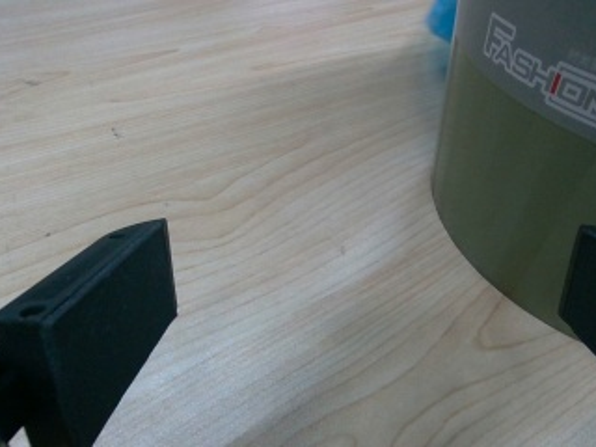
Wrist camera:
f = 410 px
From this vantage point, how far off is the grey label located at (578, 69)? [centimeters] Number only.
9.0
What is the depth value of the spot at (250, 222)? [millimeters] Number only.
178
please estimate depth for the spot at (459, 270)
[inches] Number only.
6.2
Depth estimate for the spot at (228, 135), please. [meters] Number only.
0.223
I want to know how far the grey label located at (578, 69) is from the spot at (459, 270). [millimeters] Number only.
87
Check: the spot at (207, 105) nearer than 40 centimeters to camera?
Yes.
